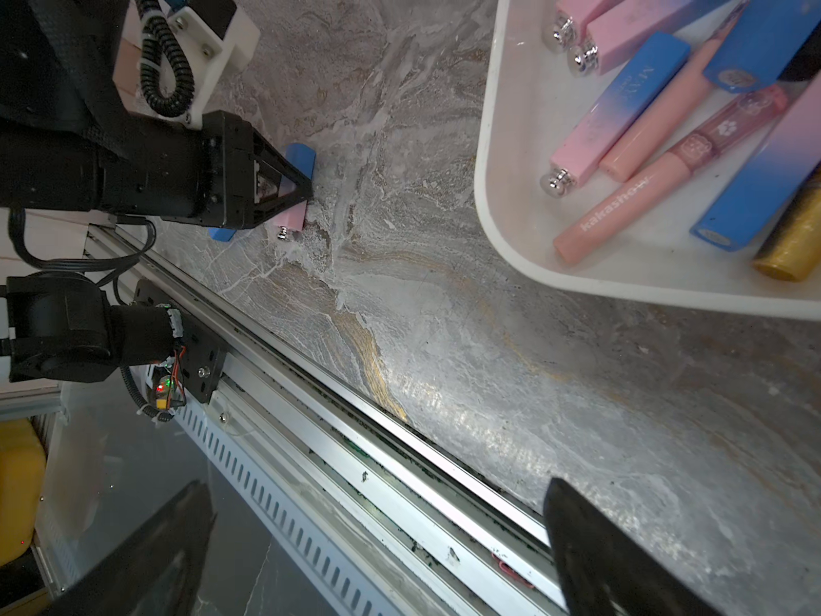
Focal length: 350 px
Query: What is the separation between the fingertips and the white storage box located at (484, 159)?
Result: 144 mm from the fingertips.
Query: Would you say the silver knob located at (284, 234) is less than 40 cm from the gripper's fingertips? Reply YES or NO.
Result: YES.
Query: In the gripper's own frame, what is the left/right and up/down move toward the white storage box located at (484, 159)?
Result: It's 48 mm right and 72 mm up.
